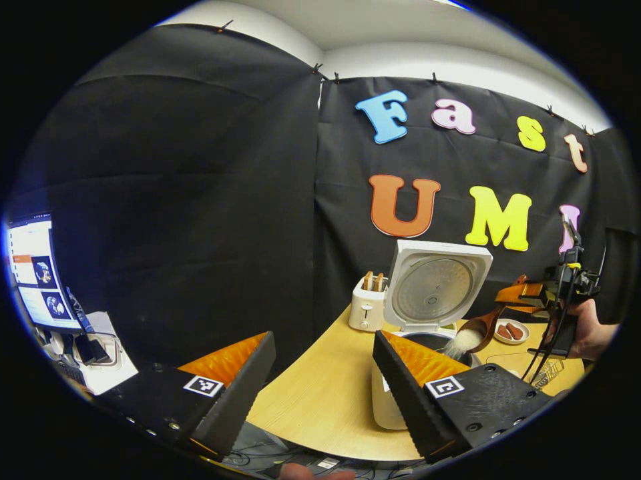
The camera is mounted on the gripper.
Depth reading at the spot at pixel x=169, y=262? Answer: 0.528 metres
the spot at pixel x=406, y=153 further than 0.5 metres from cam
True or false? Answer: True
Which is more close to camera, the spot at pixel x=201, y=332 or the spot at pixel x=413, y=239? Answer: The spot at pixel x=201, y=332
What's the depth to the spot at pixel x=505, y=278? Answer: 0.665 metres
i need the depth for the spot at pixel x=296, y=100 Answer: 0.765 metres
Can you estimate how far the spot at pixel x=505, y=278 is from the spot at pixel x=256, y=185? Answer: 1.133 metres
